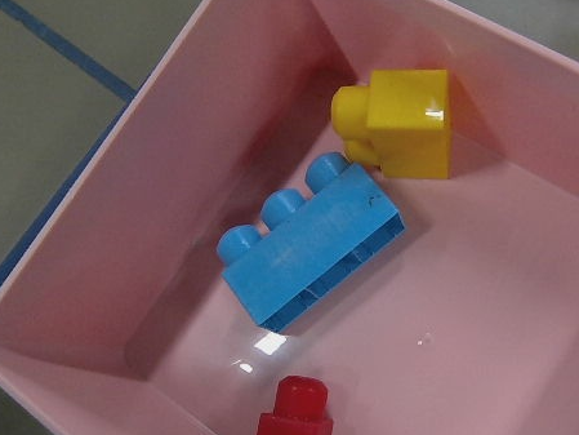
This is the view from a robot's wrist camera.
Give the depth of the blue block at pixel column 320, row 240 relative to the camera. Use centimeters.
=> 31.5 centimeters
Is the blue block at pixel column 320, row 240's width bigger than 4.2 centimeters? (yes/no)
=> Yes
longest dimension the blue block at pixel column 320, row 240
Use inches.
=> 3.7 inches
